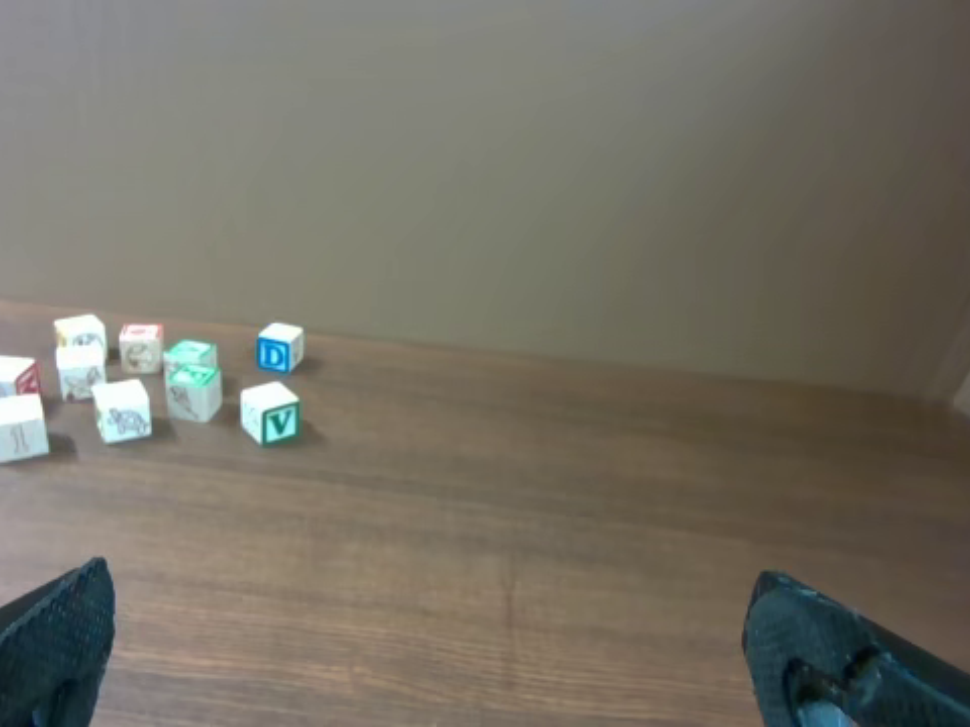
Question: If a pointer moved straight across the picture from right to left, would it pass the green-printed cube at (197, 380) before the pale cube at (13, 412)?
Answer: yes

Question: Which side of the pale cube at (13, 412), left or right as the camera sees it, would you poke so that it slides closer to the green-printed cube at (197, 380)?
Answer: left

